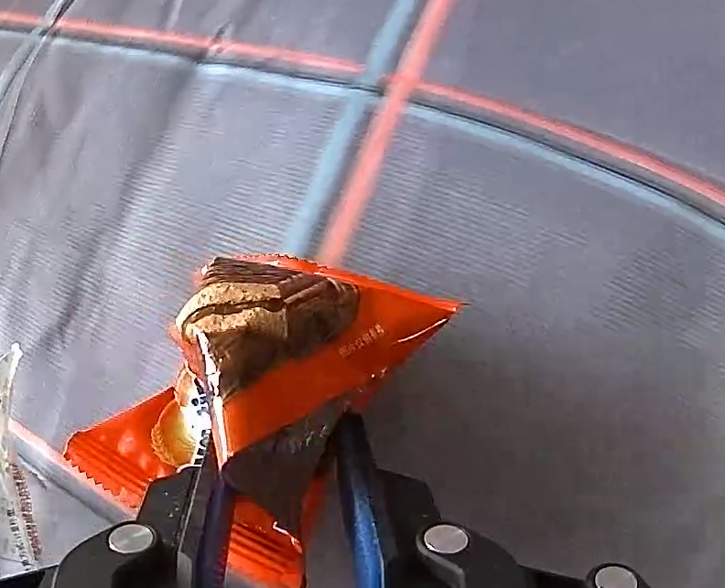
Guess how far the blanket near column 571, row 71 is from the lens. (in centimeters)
I'd estimate 17.1 centimeters.
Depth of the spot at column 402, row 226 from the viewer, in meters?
0.168 meters from the camera.
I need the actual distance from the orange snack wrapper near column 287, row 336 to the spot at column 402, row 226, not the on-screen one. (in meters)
Around 0.064 meters.
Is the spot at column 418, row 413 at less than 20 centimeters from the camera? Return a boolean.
true
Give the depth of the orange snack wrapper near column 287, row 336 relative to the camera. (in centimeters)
11.8 centimeters or so.
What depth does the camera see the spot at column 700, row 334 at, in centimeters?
Around 14.8 centimeters.
